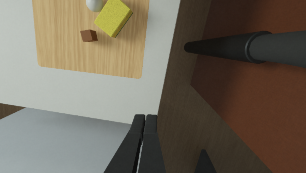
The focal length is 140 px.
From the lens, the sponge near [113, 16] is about 360 mm away.
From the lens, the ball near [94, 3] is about 353 mm away.
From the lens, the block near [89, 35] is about 375 mm away.
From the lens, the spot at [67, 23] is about 404 mm away.
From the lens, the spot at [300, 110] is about 352 mm away.
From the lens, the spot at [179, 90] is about 1349 mm away.
